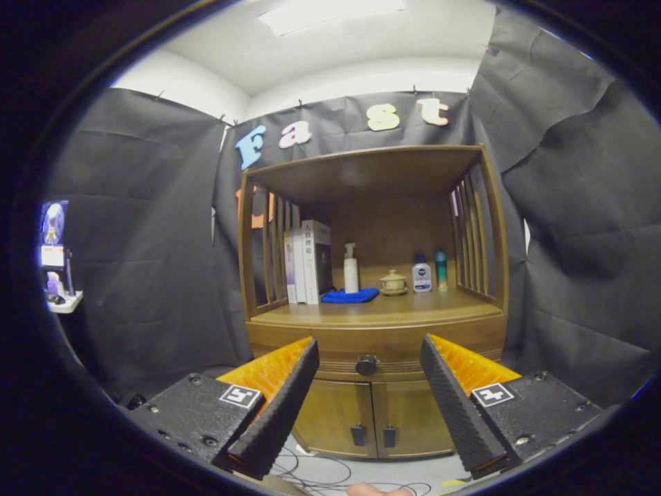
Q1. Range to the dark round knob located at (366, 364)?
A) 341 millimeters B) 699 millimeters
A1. A

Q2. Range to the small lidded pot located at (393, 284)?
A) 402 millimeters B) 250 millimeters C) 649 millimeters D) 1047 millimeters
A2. C

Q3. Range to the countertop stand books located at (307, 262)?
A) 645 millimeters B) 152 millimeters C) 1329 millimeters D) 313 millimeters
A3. A

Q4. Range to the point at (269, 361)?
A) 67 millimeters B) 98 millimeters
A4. B

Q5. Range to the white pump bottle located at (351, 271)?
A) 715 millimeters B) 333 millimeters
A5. A

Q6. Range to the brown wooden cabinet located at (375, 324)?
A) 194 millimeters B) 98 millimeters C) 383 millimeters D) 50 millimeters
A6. C

